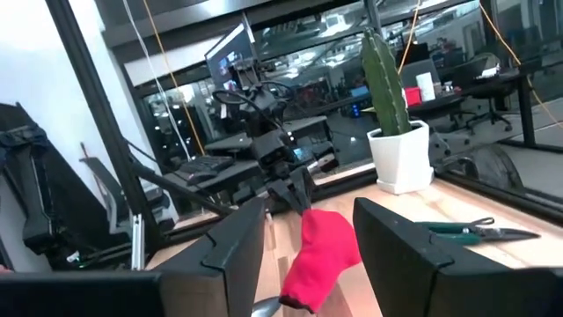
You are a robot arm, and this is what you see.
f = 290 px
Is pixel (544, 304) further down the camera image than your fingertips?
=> yes
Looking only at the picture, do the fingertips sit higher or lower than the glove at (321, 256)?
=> higher
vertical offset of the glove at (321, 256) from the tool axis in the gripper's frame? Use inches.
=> 7.4 inches down
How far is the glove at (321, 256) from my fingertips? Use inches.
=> 10.8 inches
